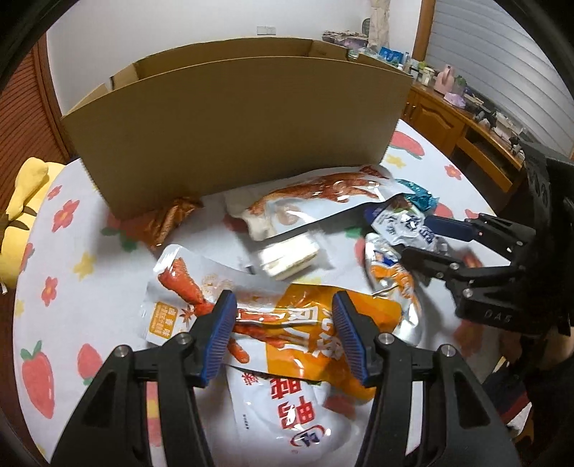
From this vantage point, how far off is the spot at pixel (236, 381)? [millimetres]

Close to 106 mm.

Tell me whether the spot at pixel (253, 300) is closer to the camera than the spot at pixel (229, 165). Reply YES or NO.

YES.

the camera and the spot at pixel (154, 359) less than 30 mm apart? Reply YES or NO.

NO.

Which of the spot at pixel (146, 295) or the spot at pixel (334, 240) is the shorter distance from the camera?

The spot at pixel (146, 295) is nearer the lens.

